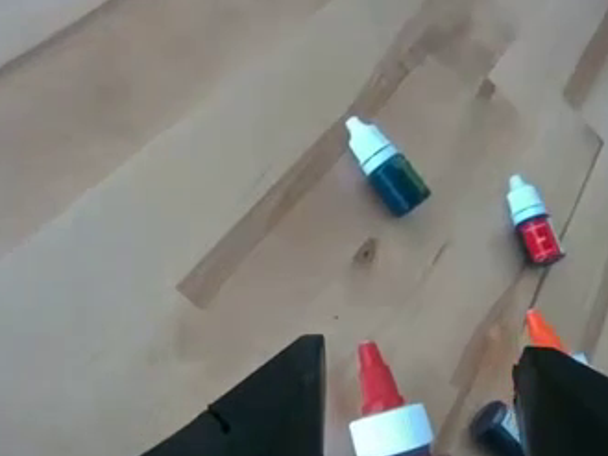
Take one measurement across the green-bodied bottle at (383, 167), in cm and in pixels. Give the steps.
True size ≈ 4.8 cm
Edge pixels: (348, 121), (414, 207)
Size in pixels = √((414 − 348)² + (207 − 121)²) = 108 px
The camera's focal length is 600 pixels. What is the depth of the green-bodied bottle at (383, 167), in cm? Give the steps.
Depth = focal length × true size ÷ size in pixels = 600 × 4.8 ÷ 108 = 26.7 cm
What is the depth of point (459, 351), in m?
0.25
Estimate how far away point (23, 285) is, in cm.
17.5
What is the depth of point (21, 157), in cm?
18.9
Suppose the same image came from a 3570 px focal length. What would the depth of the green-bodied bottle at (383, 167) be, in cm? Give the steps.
Depth = focal length × true size ÷ size in pixels = 3570 × 4.8 ÷ 108 = 158.7 cm
